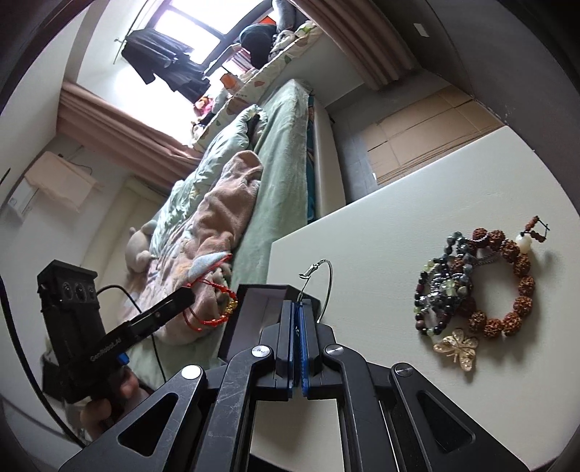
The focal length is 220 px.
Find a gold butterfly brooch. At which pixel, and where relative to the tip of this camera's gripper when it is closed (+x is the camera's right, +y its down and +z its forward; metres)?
(459, 349), offset (0.138, 0.046, 0.006)

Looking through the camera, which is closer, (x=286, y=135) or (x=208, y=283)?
(x=208, y=283)

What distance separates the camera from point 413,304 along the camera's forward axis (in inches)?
7.49

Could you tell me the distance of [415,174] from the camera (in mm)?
247

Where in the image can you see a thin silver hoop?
(324, 283)

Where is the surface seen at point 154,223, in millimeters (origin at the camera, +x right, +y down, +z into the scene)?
(-1002, -195, 1391)

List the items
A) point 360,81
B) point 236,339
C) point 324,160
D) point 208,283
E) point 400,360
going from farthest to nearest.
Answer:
point 360,81, point 324,160, point 208,283, point 236,339, point 400,360

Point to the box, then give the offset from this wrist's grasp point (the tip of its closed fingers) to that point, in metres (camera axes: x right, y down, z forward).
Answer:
[254, 312], offset (-0.059, 0.057, 0.191)

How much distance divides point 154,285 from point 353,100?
70.68 inches

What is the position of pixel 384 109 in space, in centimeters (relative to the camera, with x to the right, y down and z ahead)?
(55.6, -85.3, 108.4)

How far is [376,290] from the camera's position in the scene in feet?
0.743

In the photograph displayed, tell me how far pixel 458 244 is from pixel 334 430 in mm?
219

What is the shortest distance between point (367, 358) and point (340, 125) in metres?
1.529

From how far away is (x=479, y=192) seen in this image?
0.564 ft

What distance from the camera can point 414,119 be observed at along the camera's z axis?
877mm

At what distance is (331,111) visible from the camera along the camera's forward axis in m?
1.458

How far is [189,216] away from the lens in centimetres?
97.8

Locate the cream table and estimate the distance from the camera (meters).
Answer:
(399,203), 0.251 meters

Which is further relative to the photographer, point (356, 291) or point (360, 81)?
point (360, 81)

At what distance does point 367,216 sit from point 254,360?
0.821ft

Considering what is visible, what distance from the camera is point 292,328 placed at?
9.7cm
